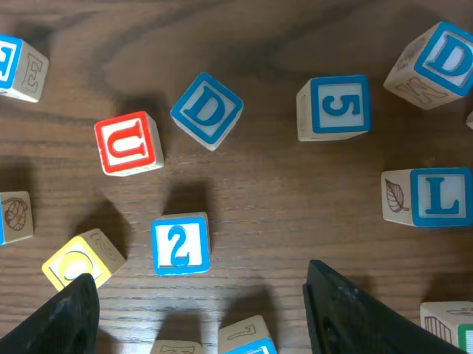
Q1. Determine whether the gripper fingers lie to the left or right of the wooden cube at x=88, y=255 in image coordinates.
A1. right

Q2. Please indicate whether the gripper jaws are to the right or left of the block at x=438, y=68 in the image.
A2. left

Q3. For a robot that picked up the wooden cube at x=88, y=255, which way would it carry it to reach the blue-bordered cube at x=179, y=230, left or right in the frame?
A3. right

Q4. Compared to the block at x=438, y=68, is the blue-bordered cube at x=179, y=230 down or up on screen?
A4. down

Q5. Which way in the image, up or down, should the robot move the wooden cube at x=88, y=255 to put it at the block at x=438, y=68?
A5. up

